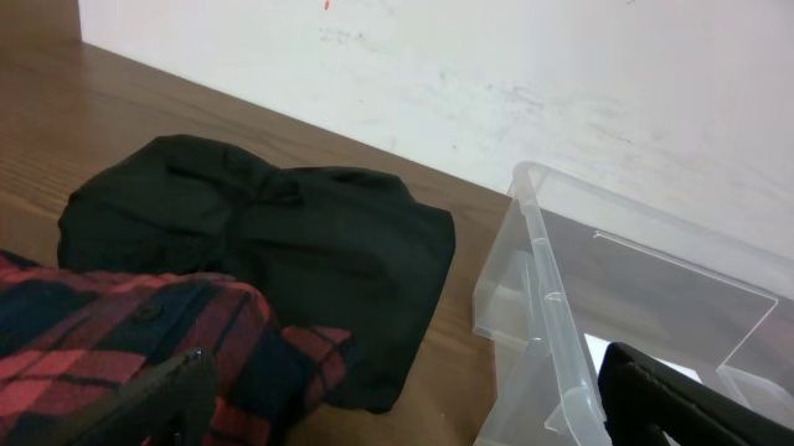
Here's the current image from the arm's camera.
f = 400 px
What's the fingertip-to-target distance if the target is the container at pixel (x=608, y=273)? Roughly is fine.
Something like 37 cm.
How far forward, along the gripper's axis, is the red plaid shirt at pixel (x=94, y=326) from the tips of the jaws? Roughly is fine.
6 cm from the fingertips.
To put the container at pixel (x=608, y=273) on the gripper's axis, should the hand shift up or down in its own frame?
For pointing at the container at pixel (x=608, y=273), the required vertical shift in gripper coordinates is down.
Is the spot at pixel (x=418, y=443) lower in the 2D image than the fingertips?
Yes.
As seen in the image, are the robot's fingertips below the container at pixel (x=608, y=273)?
Yes.
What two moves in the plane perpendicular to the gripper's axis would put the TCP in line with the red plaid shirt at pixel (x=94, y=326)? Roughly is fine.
The gripper should go 13 cm to the left and 4 cm down.
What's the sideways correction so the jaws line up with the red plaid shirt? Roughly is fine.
13 cm to the left, roughly.
